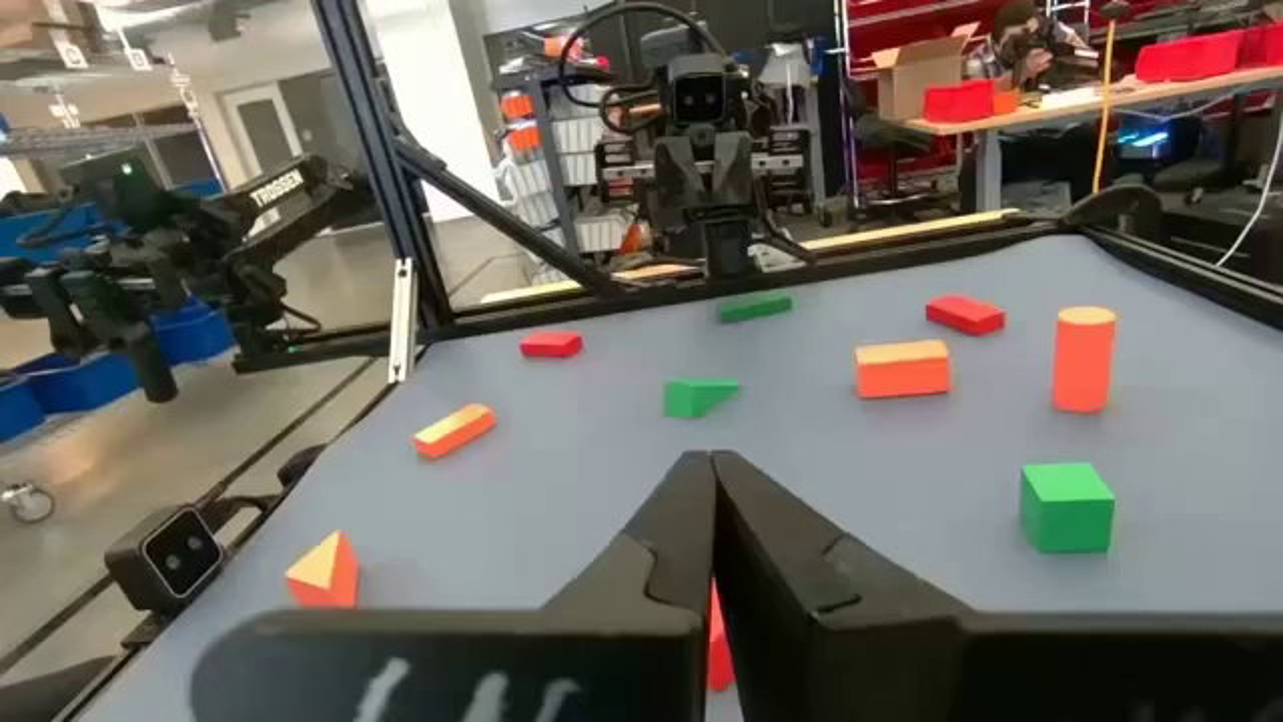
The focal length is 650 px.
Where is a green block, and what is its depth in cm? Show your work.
Location: (1067, 498)
Edges: (1067, 464), (1067, 550)
Apparent span = 550 − 464 = 86 px
Real span ≈ 4.1 cm
Depth = focal length × real span ÷ apparent span = 650 × 4.1 ÷ 86 = 31.0 cm
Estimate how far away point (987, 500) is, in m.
0.35
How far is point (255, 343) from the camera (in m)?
0.79
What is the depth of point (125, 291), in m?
0.66
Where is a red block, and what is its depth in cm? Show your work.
Location: (973, 317)
Edges: (930, 302), (1000, 326)
Apparent span = √((1000 − 930)² + (326 − 302)²) = 74 px
Real span ≈ 5.9 cm
Depth = focal length × real span ÷ apparent span = 650 × 5.9 ÷ 74 = 51.8 cm
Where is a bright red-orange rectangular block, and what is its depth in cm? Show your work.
Location: (470, 422)
Edges: (420, 450), (490, 411)
Apparent span = √((490 − 420)² + (450 − 411)²) = 80 px
Real span ≈ 6.1 cm
Depth = focal length × real span ÷ apparent span = 650 × 6.1 ÷ 80 = 49.6 cm
